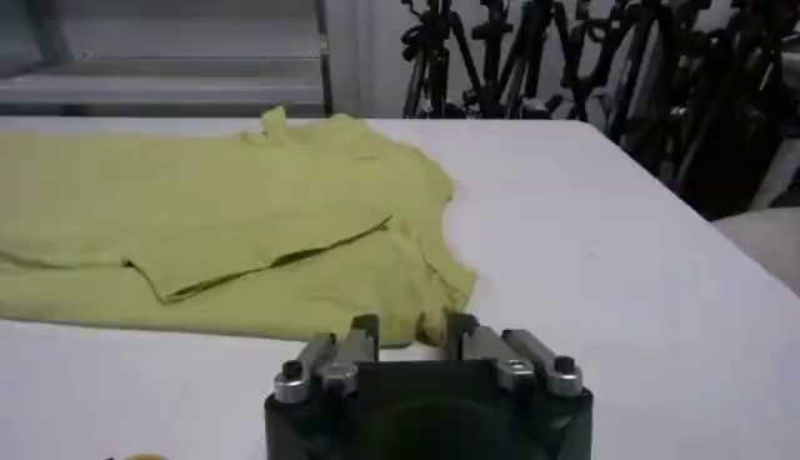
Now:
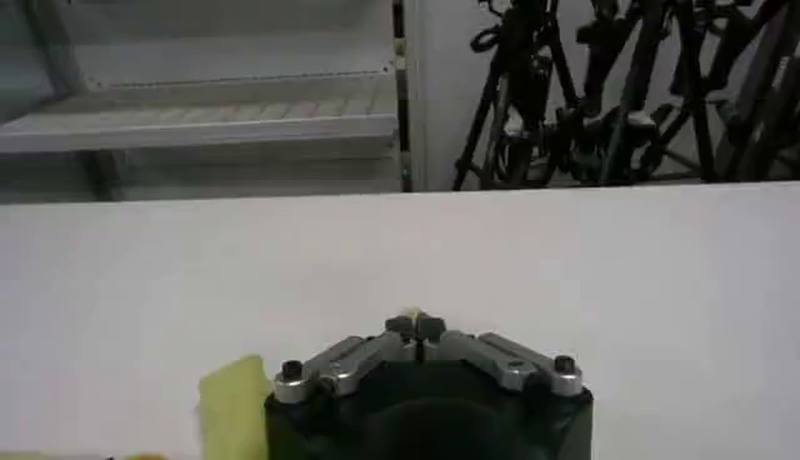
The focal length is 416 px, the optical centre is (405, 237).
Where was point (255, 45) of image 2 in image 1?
[224, 29]
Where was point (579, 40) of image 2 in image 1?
[474, 37]
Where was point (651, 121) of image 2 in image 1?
[543, 108]
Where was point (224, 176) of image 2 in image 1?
hidden
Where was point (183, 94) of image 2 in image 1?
[159, 66]
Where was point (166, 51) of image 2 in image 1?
[146, 30]
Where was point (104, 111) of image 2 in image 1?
[90, 76]
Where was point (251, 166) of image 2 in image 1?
hidden
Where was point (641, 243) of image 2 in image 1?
[414, 138]
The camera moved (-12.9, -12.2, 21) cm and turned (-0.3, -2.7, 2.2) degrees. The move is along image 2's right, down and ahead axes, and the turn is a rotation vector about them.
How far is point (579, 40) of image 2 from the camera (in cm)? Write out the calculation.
Same point in image 1: (474, 37)
Lens distortion: small
With the camera's turn undone = (474, 37) rotated by (0.3, 2.7, -2.2) degrees = (487, 30)
Disparity in x = 487 − 579 = -92 px
Pixels from centre = 487 − 405 = 82 px
Depth = (focal length × move right − pixels from centre × move ahead) / disparity = (416 × (-12.9) − 82 × 21) / (-92) = (-5366.4 − 1722) / (-92) = -7088.4 / (-92) = 77.0 cm
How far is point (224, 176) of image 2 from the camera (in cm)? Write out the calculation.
Same point in image 1: hidden, so can't triangulate
Depth ≈ 120.1 cm
